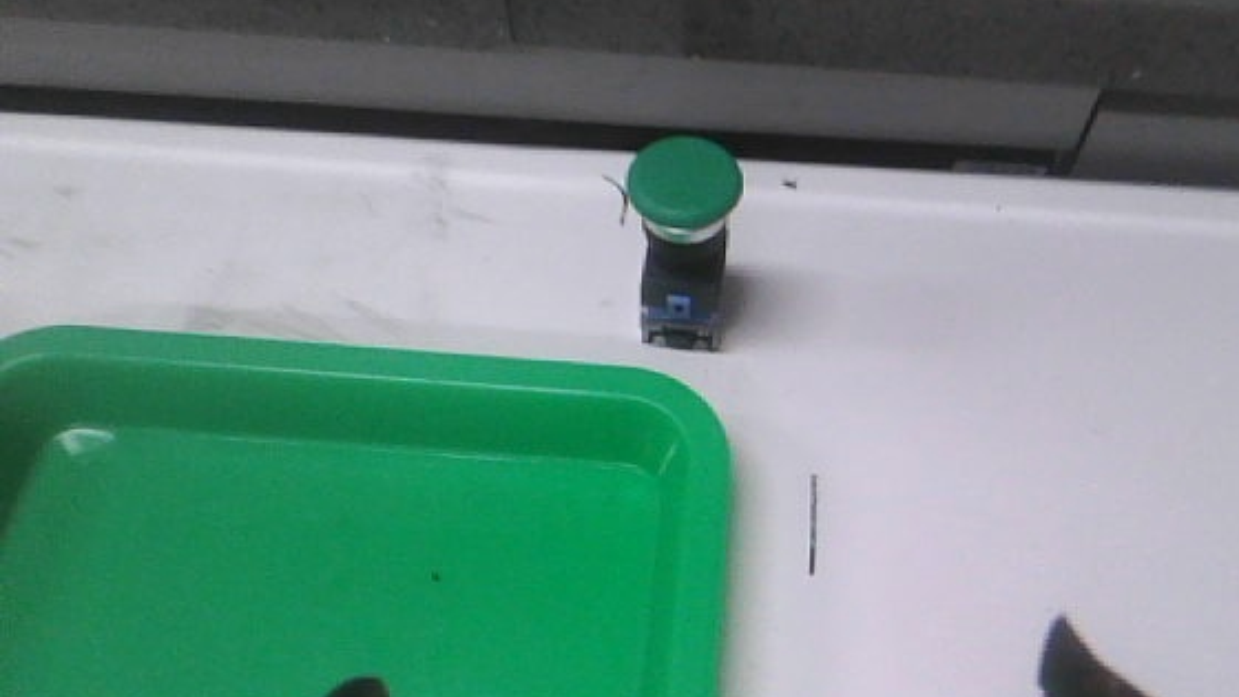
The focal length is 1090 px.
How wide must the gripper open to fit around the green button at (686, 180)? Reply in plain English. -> The green button at (686, 180) is roughly 3.7 cm across.
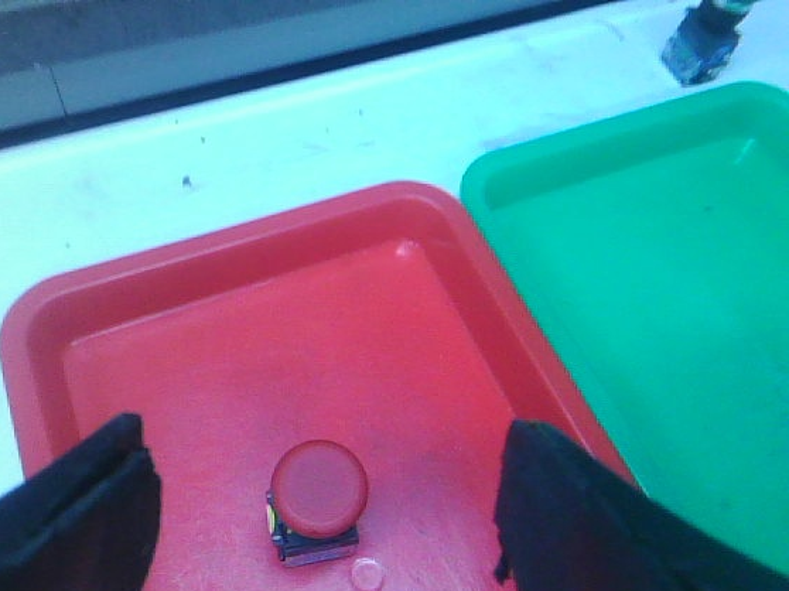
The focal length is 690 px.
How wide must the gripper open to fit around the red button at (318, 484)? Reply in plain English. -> The red button at (318, 484) is roughly 3.7 cm across.
